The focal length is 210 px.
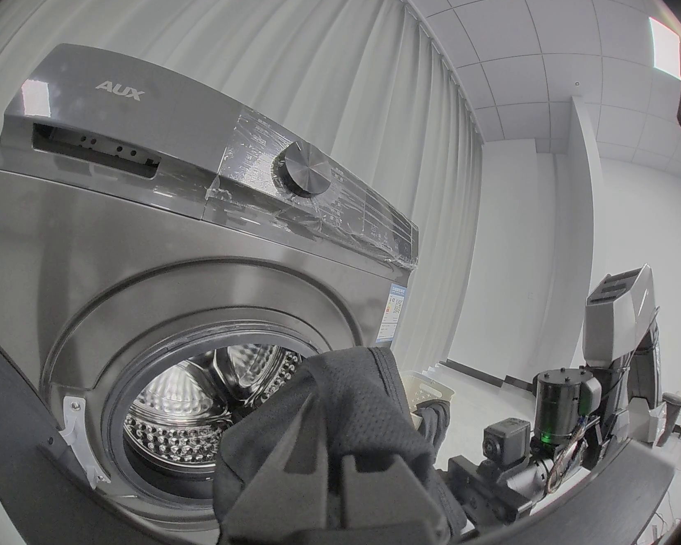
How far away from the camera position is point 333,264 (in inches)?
11.65

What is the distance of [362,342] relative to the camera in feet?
1.261

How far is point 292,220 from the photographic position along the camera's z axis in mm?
237

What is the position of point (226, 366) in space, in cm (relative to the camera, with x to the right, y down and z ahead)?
(-30.4, 25.3, 49.9)

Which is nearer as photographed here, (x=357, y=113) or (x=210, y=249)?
(x=210, y=249)

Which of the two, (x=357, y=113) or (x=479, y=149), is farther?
(x=479, y=149)

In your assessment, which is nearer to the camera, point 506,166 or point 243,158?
point 243,158

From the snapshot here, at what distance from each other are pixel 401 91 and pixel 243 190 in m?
1.374

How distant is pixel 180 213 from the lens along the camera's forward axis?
15.6cm

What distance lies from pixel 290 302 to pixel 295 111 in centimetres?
75.4

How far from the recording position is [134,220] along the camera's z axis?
13.0 cm

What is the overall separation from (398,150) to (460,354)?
2.049 meters

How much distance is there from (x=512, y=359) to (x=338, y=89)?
2.587m

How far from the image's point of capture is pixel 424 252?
135.6cm

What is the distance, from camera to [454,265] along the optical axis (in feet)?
5.769

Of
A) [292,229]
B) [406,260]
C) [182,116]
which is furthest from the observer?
[406,260]

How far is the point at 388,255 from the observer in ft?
1.251

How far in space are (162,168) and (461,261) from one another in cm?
217.6

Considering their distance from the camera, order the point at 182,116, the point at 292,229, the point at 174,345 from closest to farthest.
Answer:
the point at 182,116 < the point at 174,345 < the point at 292,229

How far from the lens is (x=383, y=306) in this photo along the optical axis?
0.408 metres

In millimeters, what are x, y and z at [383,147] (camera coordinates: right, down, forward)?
(220, -623, 981)

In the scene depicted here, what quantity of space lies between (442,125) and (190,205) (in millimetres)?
1903

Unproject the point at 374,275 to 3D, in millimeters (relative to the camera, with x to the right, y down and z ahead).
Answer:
(59, 6, 369)
